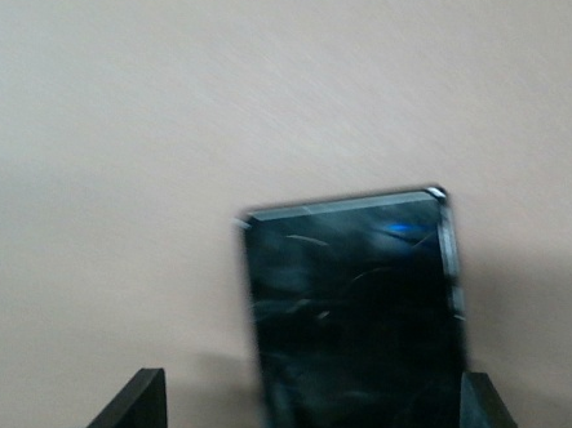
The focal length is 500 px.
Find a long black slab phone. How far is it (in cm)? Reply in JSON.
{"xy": [355, 342], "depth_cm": 16.7}
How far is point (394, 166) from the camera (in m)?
0.17
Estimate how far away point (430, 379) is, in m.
0.17
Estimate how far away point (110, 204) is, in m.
0.18
